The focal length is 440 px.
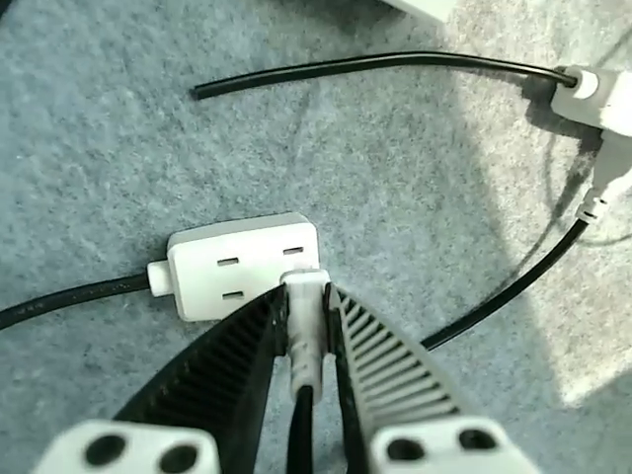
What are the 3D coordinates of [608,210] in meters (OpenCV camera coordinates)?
(0.142, -0.013, 0.218)

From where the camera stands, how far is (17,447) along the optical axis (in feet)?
0.560

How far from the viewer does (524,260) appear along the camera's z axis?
0.213 metres

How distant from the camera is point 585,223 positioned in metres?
0.198

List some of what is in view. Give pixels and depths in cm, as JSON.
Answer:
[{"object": "outlet block", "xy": [242, 265], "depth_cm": 14.8}, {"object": "white two-prong plug", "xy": [304, 311], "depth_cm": 13.3}]

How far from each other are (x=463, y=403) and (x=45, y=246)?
0.439 ft

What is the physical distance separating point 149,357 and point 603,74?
0.646 feet

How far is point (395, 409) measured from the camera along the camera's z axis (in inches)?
3.30

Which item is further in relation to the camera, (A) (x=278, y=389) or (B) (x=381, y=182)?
(A) (x=278, y=389)

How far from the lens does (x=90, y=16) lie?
0.125 m

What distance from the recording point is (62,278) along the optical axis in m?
0.151

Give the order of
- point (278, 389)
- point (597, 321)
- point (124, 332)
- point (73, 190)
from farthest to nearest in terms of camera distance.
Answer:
point (597, 321)
point (278, 389)
point (124, 332)
point (73, 190)

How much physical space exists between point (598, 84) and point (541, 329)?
0.130 meters

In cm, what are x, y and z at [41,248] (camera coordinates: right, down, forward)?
(-8.9, 0.3, 14.5)

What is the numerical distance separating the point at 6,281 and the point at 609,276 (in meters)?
0.272

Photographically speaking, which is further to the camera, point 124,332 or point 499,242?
point 499,242

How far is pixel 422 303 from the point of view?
0.666ft

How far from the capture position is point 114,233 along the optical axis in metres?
0.150
